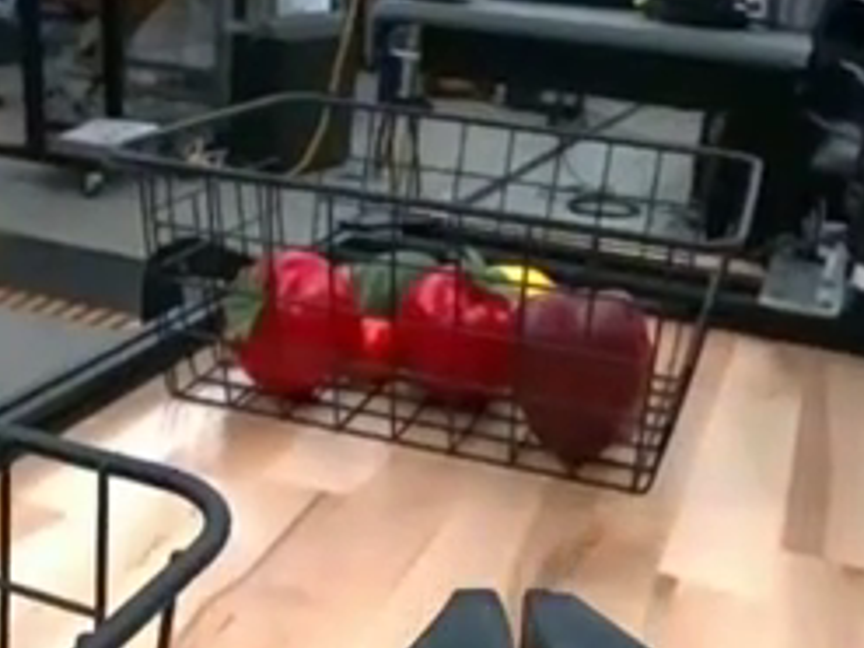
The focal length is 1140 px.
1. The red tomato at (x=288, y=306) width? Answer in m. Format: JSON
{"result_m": 0.07}
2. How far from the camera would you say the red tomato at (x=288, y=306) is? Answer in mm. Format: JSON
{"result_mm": 540}
